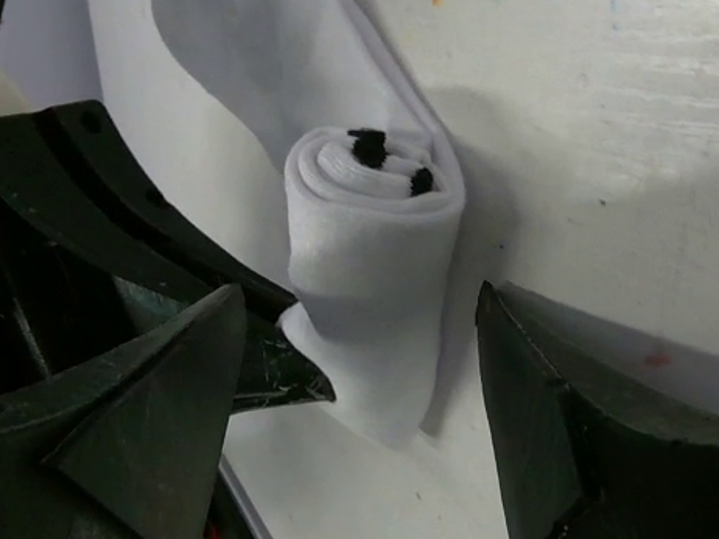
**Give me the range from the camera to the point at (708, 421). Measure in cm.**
The point at (708, 421) sits about 7.1cm away.

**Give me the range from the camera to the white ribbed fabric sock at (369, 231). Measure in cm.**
The white ribbed fabric sock at (369, 231) sits about 13.4cm away.

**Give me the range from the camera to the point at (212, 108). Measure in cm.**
The point at (212, 108) sits about 30.5cm away.

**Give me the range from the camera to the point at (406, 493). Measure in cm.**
The point at (406, 493) sits about 21.5cm away.

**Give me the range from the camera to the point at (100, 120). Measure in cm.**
The point at (100, 120) sits about 20.3cm away.

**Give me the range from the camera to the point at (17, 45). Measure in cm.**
The point at (17, 45) sits about 57.9cm away.

